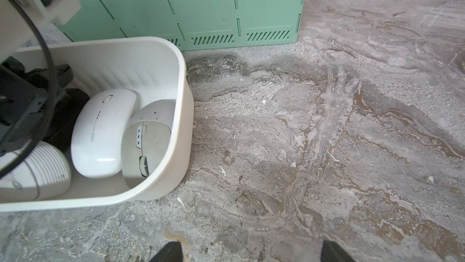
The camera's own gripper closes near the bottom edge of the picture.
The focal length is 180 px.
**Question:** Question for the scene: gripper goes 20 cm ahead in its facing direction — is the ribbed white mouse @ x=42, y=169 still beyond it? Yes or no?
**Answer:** No.

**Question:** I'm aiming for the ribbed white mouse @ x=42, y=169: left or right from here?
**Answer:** Left.

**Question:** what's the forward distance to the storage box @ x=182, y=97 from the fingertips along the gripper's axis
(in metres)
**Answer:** About 0.112 m.

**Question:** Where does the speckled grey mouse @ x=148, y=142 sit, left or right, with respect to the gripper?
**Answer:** Left.

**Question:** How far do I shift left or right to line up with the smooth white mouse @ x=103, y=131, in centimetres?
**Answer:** Left 17.1 cm.

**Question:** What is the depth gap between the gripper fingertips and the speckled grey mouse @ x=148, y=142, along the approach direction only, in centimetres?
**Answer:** About 10.5 cm.

